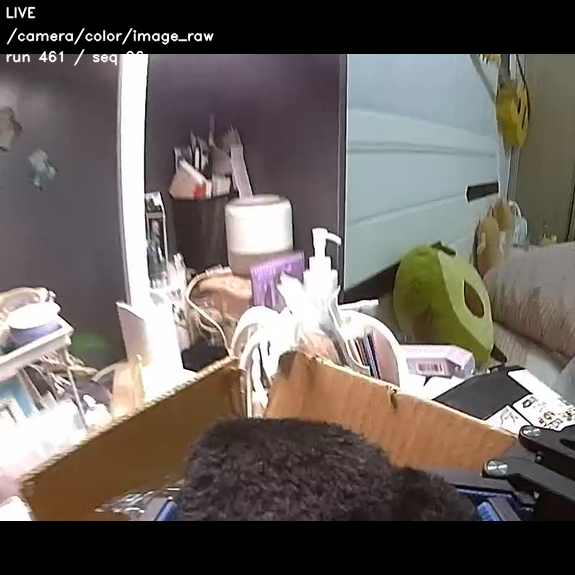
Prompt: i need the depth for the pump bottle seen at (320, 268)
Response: 55.1cm

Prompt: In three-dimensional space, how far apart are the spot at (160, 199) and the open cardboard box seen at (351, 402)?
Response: 48.1cm

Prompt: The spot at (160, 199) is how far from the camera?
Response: 60.1cm

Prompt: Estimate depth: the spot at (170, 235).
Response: 61.4cm

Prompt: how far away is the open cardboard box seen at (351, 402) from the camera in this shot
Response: 21.6cm

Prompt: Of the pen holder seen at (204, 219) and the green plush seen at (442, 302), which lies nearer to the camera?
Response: the pen holder

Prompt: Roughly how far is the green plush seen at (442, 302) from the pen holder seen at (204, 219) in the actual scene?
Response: 48.8cm

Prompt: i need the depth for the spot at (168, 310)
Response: 44.7cm

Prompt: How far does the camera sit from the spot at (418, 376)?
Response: 49.4cm

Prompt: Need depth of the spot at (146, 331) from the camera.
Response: 42.8cm

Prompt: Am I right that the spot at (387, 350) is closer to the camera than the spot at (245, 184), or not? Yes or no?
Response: yes

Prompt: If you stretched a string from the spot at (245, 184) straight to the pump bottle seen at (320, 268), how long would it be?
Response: 19.0cm

